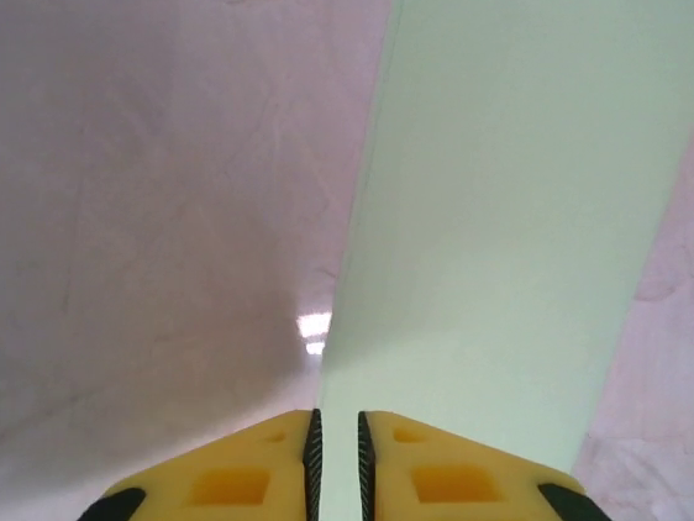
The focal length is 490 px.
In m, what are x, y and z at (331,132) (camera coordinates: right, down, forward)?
(-0.003, -0.023, 0.087)

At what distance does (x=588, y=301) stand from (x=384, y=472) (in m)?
0.10

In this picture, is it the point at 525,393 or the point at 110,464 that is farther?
the point at 525,393

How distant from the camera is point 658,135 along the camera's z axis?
0.432ft

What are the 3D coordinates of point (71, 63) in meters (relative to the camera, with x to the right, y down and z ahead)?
(-0.038, -0.027, 0.065)

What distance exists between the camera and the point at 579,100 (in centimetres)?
11.3

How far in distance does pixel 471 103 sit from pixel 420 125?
13 mm

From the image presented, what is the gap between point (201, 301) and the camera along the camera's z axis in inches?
3.40

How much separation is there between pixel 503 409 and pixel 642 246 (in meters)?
0.07

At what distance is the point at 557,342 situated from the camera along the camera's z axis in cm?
14.3

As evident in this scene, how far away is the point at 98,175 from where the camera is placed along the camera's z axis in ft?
0.23

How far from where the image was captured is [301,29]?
3.08 inches

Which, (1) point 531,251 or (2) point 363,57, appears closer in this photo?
(2) point 363,57

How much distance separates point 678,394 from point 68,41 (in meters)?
0.23

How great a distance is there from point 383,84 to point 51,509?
0.322 ft

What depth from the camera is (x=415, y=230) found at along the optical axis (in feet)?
0.34

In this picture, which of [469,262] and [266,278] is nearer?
[266,278]

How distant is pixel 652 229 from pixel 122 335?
0.15 m

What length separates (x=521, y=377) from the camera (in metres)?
0.14

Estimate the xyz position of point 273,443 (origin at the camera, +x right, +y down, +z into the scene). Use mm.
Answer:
(-11, 28, 75)

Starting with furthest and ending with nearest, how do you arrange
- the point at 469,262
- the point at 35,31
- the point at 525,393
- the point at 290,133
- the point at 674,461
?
the point at 674,461 > the point at 525,393 > the point at 469,262 > the point at 290,133 > the point at 35,31

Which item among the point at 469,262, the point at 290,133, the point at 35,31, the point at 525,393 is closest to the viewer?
the point at 35,31

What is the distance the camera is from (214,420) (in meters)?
0.10
